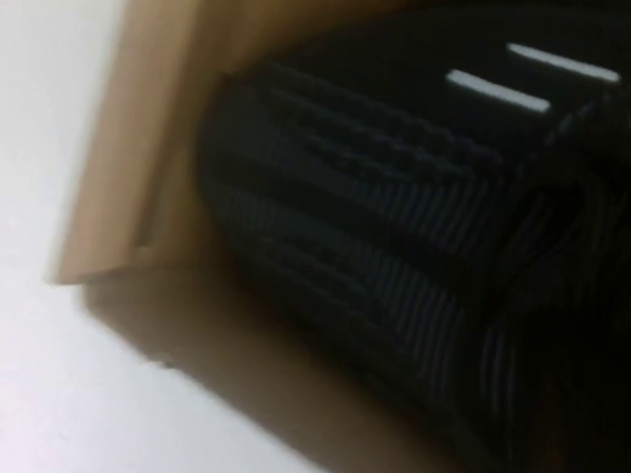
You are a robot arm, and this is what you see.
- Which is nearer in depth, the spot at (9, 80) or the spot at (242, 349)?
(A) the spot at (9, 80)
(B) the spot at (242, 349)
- B
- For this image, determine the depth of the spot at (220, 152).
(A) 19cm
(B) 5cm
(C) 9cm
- A
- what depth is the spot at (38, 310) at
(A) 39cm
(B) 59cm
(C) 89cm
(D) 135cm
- A
